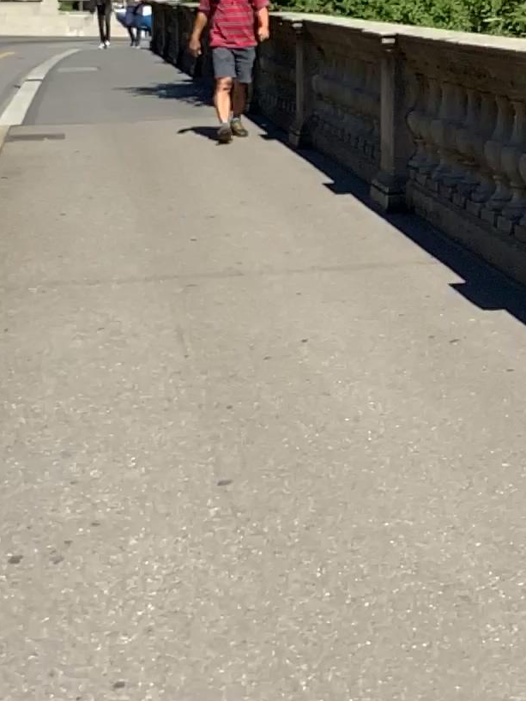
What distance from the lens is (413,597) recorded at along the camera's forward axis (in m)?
3.21

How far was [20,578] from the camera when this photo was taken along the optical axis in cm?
338

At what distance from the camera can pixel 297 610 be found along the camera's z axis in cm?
318

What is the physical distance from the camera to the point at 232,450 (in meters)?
4.19

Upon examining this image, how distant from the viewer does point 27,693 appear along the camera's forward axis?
2853 millimetres

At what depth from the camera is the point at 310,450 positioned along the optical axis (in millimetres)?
4169

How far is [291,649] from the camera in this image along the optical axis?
3003 mm
